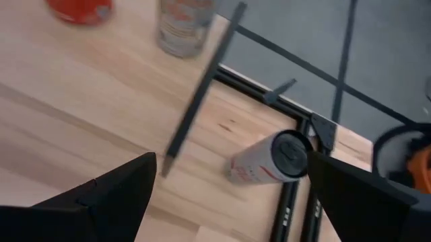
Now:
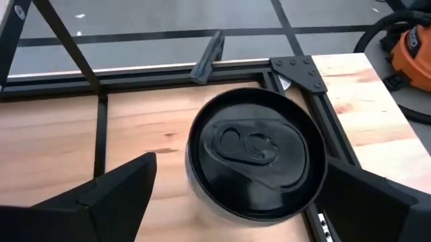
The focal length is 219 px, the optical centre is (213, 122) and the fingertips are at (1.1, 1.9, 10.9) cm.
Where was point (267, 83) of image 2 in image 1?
[302, 126]
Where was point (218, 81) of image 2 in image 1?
[275, 107]
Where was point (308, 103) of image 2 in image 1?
[318, 150]
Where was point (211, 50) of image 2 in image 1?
[282, 88]
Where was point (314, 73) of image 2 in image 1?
[332, 136]
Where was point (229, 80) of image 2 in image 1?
[282, 110]
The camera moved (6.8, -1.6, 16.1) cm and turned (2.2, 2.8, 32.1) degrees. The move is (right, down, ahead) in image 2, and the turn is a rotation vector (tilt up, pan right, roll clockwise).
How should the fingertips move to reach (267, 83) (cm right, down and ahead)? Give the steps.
Match in image 1: (302, 126)
Lens distortion: small, but the shift is too small to rely on once the turn is undone
Depth ≈ 28.0 cm
Right of the camera = (x - centre x) × depth / focal length = (267 - 213) × 28.0 / 219 = 6.9 cm
Down from the camera = (y - centre y) × depth / focal length = (83 - 122) × 28.0 / 219 = -5.0 cm
Offset = (right, down, depth) - fingertips = (6.9, -5.0, 28.0) - (1.1, 1.9, 10.9) = (5.8, -6.9, 17.1) cm
If I closed now, would that point be between the fingertips? no
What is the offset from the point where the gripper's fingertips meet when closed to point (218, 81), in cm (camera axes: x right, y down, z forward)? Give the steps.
Match in image 1: (275, 107)
Lens distortion: small
With the camera's turn undone = (275, 107) rotated by (-2.2, -2.8, -32.1) degrees = (249, 88)
Shift in x = 249 - 218 = 31 px
Pixels from centre = 249 - 213 = 36 px
Depth = (focal length × move right - pixels from centre × move ahead) / shift = (219 × 6.8 - 36 × 16.1) / 31 = (1489.2 - 579.6) / 31 = 909.6 / 31 = 29.3 cm
Right of the camera = (x - centre x) × depth / focal length = (218 - 213) × 29.3 / 219 = 0.7 cm
Down from the camera = (y - centre y) × depth / focal length = (81 - 122) × 29.3 / 219 = -5.5 cm
Offset = (right, down, depth) - fingertips = (0.7, -5.5, 29.3) - (1.1, 1.9, 10.9) = (-0.4, -7.4, 18.4) cm
If I closed now, would that point be between the fingertips? no
